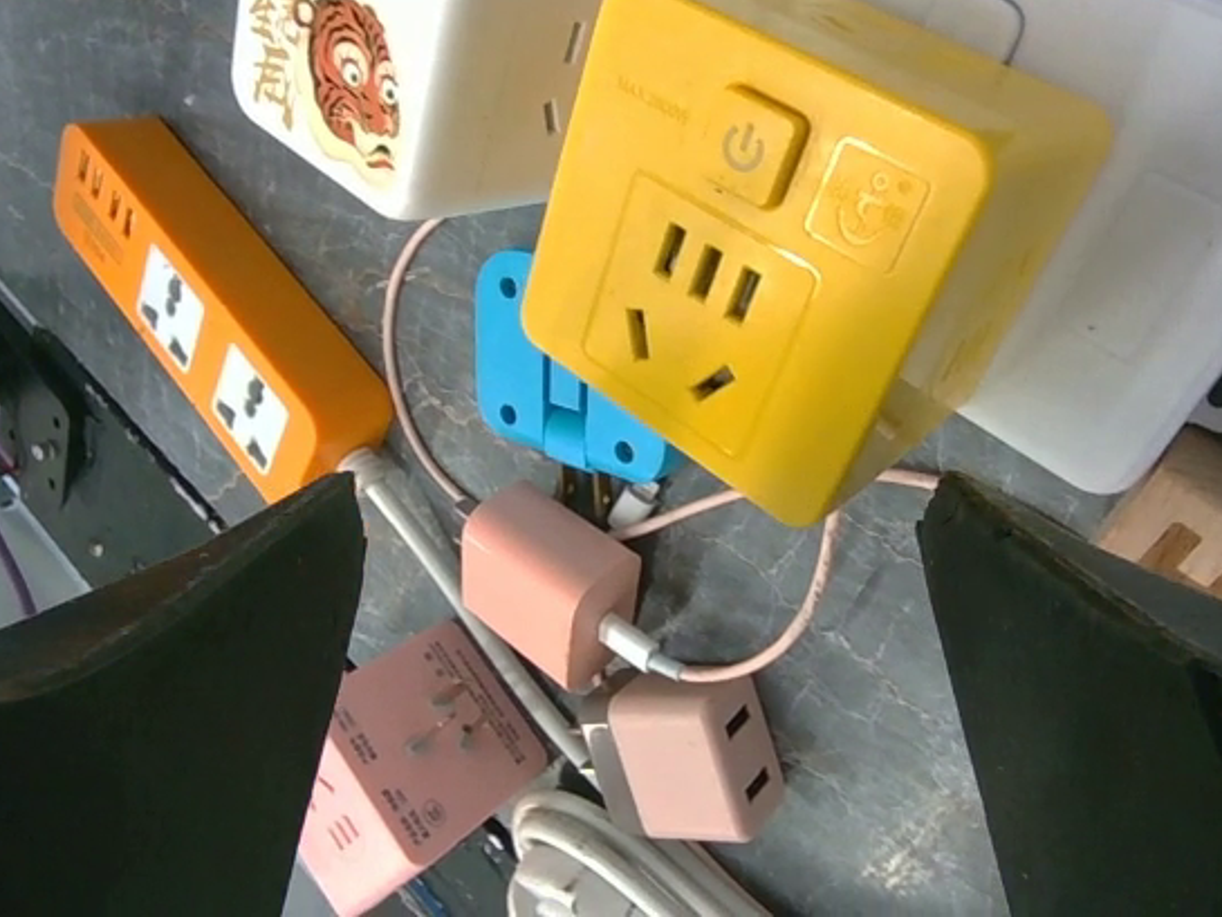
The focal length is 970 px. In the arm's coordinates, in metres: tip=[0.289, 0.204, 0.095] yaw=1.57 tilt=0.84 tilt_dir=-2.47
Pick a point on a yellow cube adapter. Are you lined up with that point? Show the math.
Yellow cube adapter: at (826, 176)
Where the gripper would land if it went straight down: (866, 371)
Offset right in the picture ~ 0.030 m, ignoring height (the point only appears left of the landing spot because of the viewpoint)
Offset up in the picture ~ 0.049 m
Picture right, in the arm's axes = (cos(yaw), sin(yaw)) = (cos(1.57), sin(1.57)) = (0.001, 1.000)
Picture up, in the arm's axes = (-sin(yaw), cos(yaw)) = (-1.000, 0.001)
Move = offset right * picture right + offset up * picture up = 0.030 * (0.001, 1.000) + 0.049 * (-1.000, 0.001) = (-0.049, 0.030) m
Goal = tip + move = (0.289, 0.204) + (-0.049, 0.030) = (0.240, 0.234) m
Length of the move = sqrt((-0.049)**2 + 0.030**2) = 0.057 m
Lined up (within 0.02 m)? 0.057 >= 0.02, so no
